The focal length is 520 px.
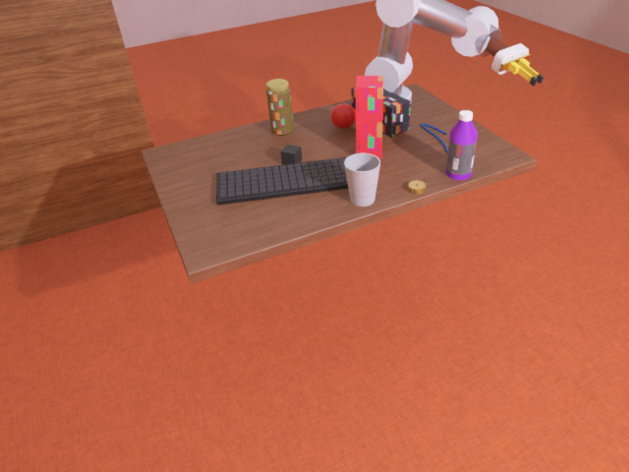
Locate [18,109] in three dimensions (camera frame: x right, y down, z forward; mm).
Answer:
(-1069, -458, 1912)

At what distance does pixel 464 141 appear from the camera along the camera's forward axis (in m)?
1.196

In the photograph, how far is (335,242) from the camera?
2095mm

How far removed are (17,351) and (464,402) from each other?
4.777 ft

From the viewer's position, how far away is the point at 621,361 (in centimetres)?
155.8

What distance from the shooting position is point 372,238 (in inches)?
82.64

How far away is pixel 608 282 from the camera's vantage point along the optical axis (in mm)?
1818

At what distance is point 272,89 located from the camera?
1.411 metres

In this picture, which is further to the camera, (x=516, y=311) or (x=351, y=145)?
(x=516, y=311)

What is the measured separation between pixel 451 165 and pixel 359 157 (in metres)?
0.239

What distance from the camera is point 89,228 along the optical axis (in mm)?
2276

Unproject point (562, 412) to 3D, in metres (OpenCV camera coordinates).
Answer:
(0.707, 0.502, 1.441)

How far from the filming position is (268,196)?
1.246 m

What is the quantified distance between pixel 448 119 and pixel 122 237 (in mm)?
1437

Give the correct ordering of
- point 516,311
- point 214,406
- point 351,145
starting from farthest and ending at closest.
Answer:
point 516,311 > point 214,406 > point 351,145

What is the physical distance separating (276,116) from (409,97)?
16.72 inches

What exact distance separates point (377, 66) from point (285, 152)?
0.418 meters

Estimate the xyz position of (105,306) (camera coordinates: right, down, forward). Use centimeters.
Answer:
(-75.4, 25.3, 190.0)

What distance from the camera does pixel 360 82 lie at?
1.273m

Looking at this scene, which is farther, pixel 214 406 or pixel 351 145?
pixel 214 406

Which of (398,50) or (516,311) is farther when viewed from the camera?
(516,311)

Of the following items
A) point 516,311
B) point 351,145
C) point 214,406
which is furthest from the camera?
point 516,311

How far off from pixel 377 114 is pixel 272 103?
0.317 metres
